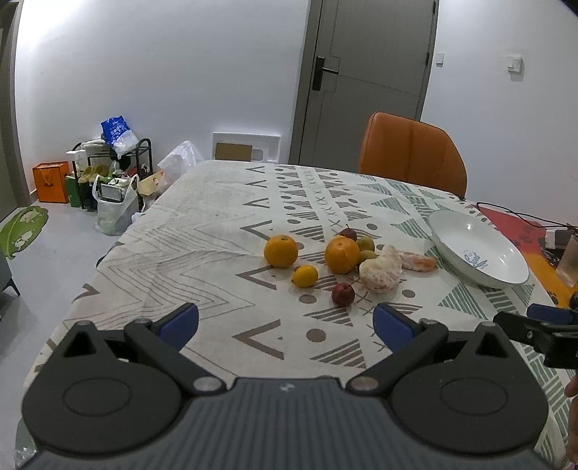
Camera-to-orange chair at column 412, row 152 range in millimeters?

888

Depth check: which is nearer the camera, the small red fruit at column 343, row 294 or the rack at column 150, row 158?

small red fruit

Guess how far the peeled segment at column 419, row 261 is from the lens. [millimeters]

333

Distance from camera: which is greater, the patterned tablecloth at column 217, row 231 or the large peeled citrus chunk at column 381, row 269?

patterned tablecloth

Need depth of the small yellow citrus at column 305, row 276 from the camera. [millimeters]

287

Depth of pixel column 121, row 212 from the viewer in millimeters?

1466

How much further from the lens than pixel column 408, row 224 is pixel column 238, row 127 in millimeters?

1240

What is the distance between the camera and pixel column 108, row 97 in millimeters?

1451

